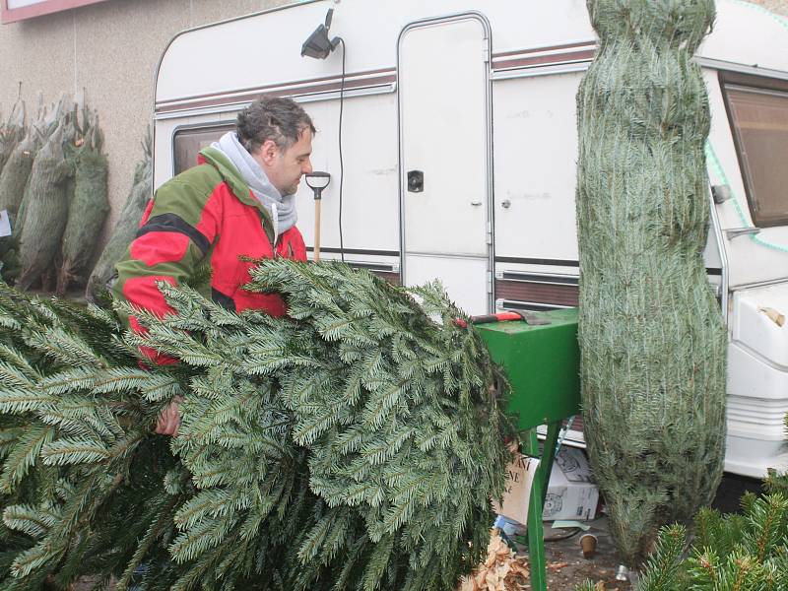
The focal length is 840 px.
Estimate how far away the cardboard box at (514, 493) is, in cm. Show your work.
Endpoints: (525, 455), (509, 519)
Actual span ≈ 23.1 cm
Apparent span = √((525 − 509)² + (519 − 455)²) = 66 px
Distance = focal length × actual span / apparent span = 840 × 23.1 / 66 = 294.0 cm
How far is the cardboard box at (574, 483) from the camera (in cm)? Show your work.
Endpoints: (570, 446), (570, 520)
Actual span ≈ 37.5 cm
Apparent span = 520 − 446 = 74 px
Distance = focal length × actual span / apparent span = 840 × 37.5 / 74 = 425.7 cm
